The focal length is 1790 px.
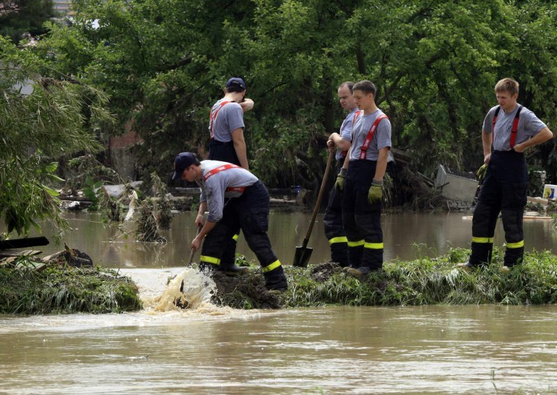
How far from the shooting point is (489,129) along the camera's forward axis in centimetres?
1920

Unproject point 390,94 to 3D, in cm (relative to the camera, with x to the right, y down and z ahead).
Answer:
(323, -295, 5144)

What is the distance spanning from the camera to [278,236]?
3303 cm

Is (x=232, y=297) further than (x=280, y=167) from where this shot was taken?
No

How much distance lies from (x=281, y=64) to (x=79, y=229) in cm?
1307

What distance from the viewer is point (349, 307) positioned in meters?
17.0

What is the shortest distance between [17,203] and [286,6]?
91.5 feet

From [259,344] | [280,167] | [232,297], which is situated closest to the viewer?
[259,344]

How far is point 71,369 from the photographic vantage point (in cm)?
1072

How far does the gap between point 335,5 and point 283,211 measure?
18.8 ft

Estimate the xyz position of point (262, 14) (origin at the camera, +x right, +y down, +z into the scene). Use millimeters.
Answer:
(-429, -4795, 46906)

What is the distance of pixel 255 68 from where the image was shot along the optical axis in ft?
153

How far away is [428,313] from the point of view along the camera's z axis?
16.2 m

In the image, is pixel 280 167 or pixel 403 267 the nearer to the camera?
pixel 403 267

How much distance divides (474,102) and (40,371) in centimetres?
4088

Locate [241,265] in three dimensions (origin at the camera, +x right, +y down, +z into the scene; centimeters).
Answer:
(-42, 76, 1992)

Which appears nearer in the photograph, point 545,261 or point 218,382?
point 218,382

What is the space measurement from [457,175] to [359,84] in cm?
3276

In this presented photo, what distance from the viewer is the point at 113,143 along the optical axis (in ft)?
219

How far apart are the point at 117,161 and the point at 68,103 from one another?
155 ft

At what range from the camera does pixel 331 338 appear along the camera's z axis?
43.2ft

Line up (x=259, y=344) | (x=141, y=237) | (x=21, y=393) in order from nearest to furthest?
(x=21, y=393) → (x=259, y=344) → (x=141, y=237)

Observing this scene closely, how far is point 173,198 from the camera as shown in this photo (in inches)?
1999
